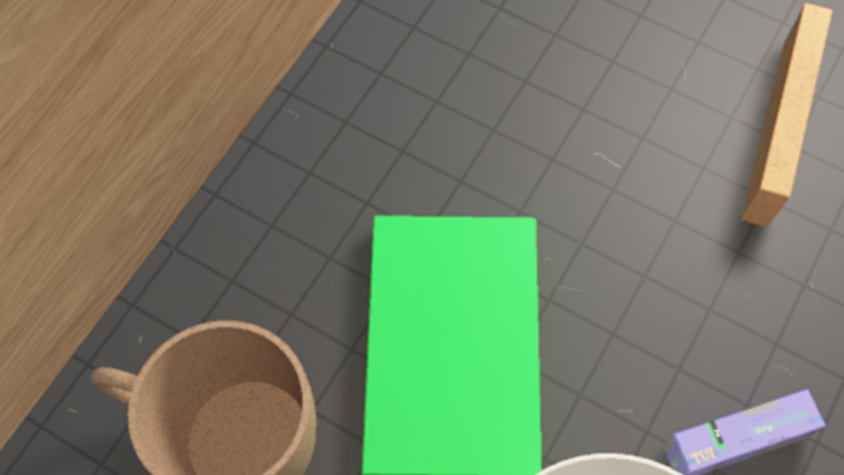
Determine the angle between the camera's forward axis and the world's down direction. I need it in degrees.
25

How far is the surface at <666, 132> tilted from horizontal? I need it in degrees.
0

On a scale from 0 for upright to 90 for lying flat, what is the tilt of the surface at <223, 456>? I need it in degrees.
90

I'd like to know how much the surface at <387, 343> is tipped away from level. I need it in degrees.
0

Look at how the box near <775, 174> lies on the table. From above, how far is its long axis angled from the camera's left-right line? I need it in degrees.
71

